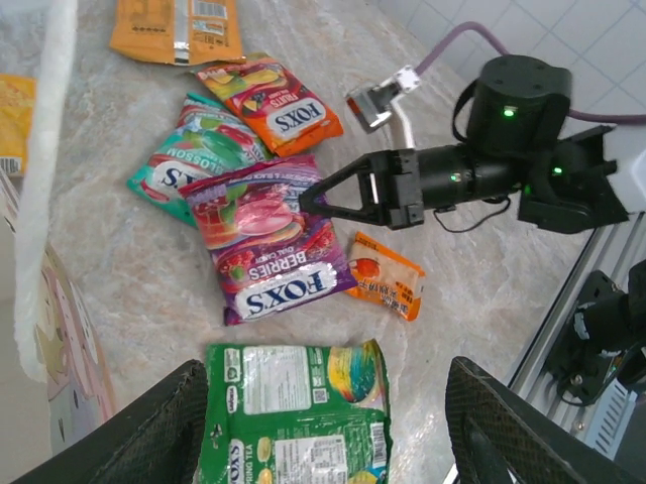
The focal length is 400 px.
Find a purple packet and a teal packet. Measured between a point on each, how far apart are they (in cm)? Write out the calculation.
Purple packet: pixel (279, 259), depth ≈ 38.2 cm
Teal packet: pixel (212, 143), depth ≈ 42.5 cm
Difference in the image plane ≈ 14.5 cm
Depth difference = 42.5 − 38.2 = 4.3 cm
Distance = √(difference in the image plane² + depth difference²) = √(14.5² + 4.3²) = 15.1 cm
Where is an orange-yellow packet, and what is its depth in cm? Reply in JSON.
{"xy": [391, 281], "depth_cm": 44.3}
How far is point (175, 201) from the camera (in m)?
0.400
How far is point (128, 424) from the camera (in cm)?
6.4
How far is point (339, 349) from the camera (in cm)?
37.8
